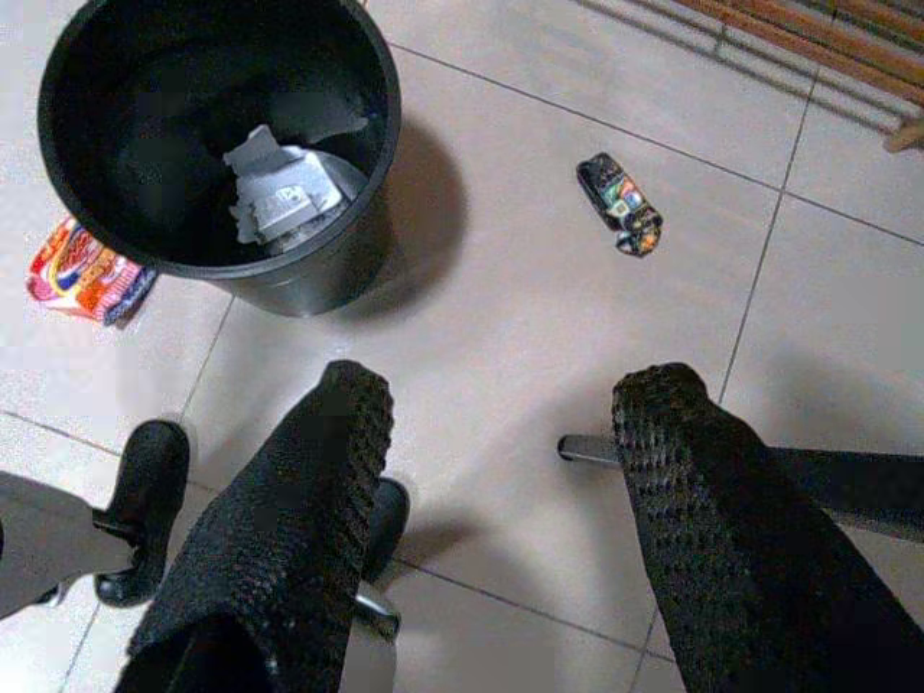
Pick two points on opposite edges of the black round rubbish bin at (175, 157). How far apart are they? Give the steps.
Real size ≈ 24.0 cm
Edges: (44, 157), (391, 157)
Size in the image = 391 - 44 = 347 px
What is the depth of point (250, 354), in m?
0.627
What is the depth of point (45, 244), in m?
0.622
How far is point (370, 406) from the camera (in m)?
0.090
